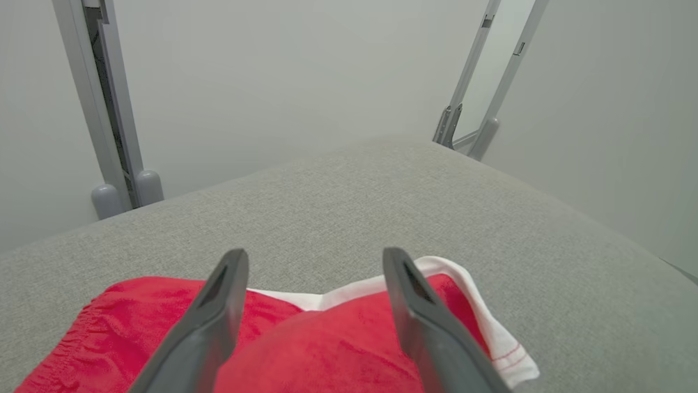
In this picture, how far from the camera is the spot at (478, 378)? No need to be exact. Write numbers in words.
Six centimetres.
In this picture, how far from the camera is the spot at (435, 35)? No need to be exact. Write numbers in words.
Ninety-two centimetres.
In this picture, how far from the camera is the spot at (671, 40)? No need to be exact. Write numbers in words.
Seventy-six centimetres.
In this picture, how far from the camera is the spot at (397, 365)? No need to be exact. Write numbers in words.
Sixteen centimetres.
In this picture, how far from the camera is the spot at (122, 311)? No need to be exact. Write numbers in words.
Eighteen centimetres.
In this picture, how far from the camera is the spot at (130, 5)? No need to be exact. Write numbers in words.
Forty-three centimetres.
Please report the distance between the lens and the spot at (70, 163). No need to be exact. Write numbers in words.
Forty-six centimetres.
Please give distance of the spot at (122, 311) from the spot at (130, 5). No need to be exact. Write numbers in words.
Forty-three centimetres.
